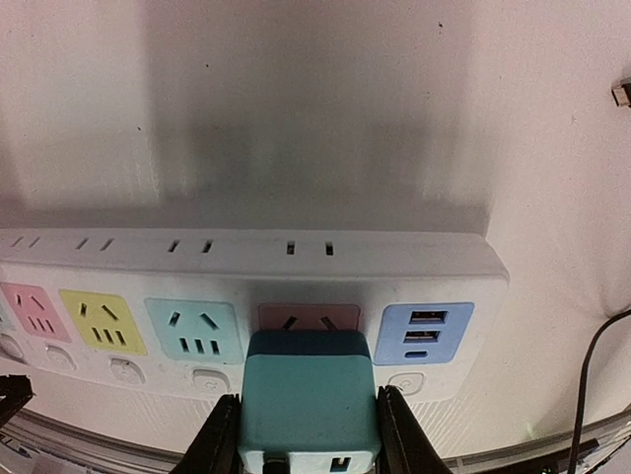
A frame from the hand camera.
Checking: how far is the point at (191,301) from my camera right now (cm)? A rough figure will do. Roughly 11 cm.
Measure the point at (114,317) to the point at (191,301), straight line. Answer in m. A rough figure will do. The distance is about 0.04 m.
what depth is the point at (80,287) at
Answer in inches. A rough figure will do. Its depth is about 4 in.
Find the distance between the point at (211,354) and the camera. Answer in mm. The camera is 122 mm from the point at (211,354).
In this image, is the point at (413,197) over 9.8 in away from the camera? no
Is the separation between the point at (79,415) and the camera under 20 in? yes
